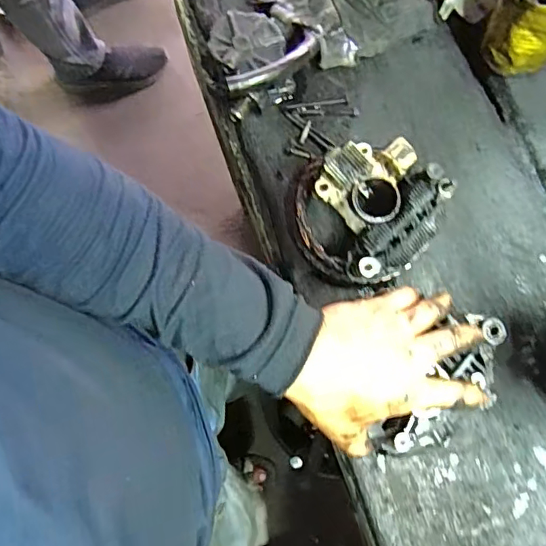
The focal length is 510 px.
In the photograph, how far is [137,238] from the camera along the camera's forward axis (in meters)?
0.329

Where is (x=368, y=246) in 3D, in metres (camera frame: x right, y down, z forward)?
(0.080, -0.023, 0.413)

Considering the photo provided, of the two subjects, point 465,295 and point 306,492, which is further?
point 306,492

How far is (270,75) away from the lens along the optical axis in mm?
487

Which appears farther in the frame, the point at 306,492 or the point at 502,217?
the point at 306,492

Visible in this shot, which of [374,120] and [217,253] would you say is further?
[374,120]

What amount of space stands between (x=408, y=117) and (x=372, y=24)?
0.385 ft

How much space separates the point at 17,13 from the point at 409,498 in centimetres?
119.7

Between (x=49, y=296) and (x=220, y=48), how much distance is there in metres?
0.317

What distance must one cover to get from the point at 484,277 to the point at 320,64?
29.2 centimetres

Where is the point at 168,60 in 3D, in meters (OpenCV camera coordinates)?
(-0.293, -0.614, 1.503)

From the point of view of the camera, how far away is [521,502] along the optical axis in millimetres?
459

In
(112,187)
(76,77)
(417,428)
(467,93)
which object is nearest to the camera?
(112,187)

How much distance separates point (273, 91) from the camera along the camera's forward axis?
54.9 centimetres

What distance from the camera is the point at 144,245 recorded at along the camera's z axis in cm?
33.1

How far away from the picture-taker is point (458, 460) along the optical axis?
0.474 metres

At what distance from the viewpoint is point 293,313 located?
1.166 ft

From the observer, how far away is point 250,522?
2.238 ft

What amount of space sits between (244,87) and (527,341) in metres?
0.370

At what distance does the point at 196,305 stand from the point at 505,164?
375mm

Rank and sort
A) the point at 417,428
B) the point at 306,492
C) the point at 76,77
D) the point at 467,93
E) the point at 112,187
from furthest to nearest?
1. the point at 76,77
2. the point at 306,492
3. the point at 467,93
4. the point at 417,428
5. the point at 112,187

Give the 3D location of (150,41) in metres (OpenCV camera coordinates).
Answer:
(-0.344, -0.669, 1.509)

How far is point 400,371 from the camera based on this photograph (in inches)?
14.17
